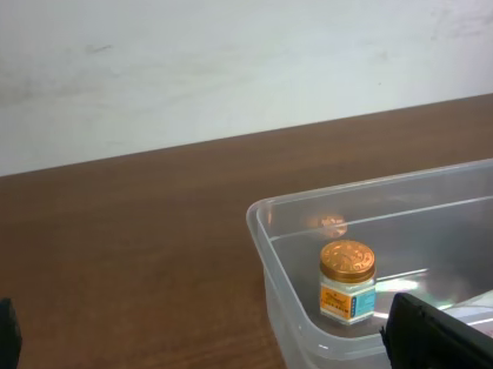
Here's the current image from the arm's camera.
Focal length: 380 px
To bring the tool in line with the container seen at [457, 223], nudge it right.
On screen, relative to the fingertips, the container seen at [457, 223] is higher.
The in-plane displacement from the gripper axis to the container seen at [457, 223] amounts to 20.9 cm to the right and 9.8 cm down.
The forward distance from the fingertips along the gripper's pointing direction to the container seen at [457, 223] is 19.8 cm.
